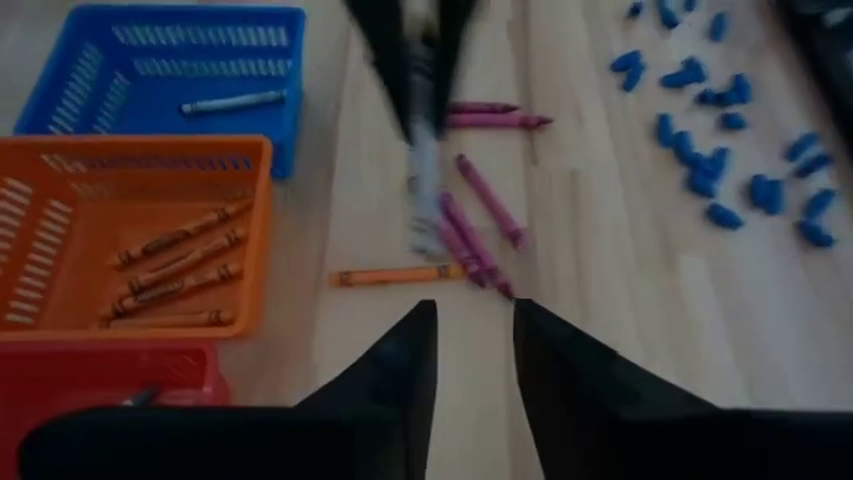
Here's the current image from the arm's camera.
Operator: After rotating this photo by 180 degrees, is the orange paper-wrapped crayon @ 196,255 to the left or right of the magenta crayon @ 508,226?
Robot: right
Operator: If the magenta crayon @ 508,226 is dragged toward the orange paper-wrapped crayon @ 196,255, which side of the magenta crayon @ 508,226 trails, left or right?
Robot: right
